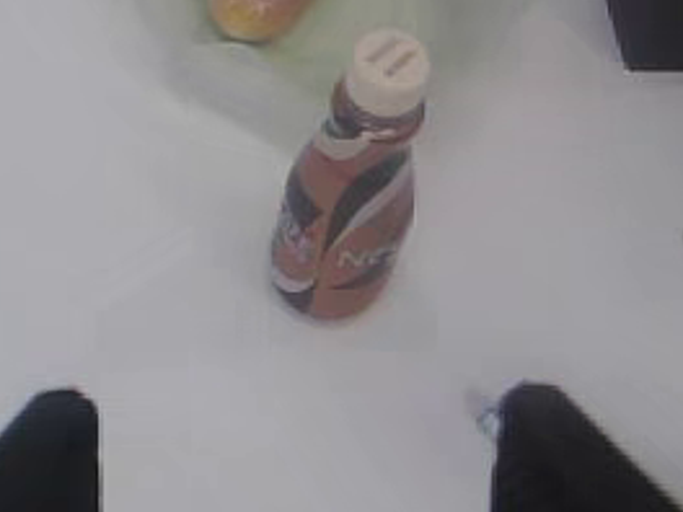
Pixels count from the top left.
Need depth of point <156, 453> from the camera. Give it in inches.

22 inches

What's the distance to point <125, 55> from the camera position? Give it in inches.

26 inches

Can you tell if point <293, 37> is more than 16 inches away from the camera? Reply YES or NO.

YES

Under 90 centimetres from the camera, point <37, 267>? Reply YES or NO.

YES

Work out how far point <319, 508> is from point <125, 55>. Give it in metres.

0.26 metres

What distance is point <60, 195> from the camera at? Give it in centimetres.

62 centimetres

